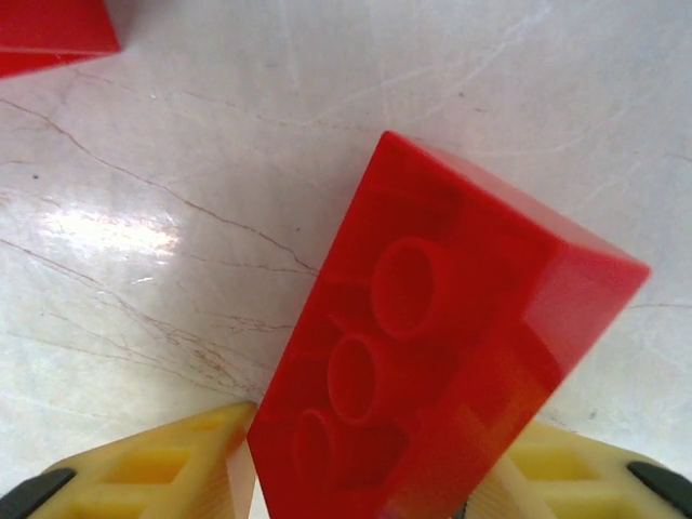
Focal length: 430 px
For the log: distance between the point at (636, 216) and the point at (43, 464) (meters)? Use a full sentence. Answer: distance from the point at (636, 216) to the point at (43, 464) is roughly 0.132 metres
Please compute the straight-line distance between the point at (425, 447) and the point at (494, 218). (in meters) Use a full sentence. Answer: Measured in 3D, the distance from the point at (425, 447) to the point at (494, 218) is 0.030 metres.
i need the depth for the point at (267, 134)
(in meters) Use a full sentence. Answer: The image puts the point at (267, 134) at a depth of 0.066 metres.
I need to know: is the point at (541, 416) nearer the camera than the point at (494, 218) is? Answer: no
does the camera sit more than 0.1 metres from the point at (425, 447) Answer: no
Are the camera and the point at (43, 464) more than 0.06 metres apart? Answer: yes
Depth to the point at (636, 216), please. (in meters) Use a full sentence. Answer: The point at (636, 216) appears at a camera distance of 0.072 metres.
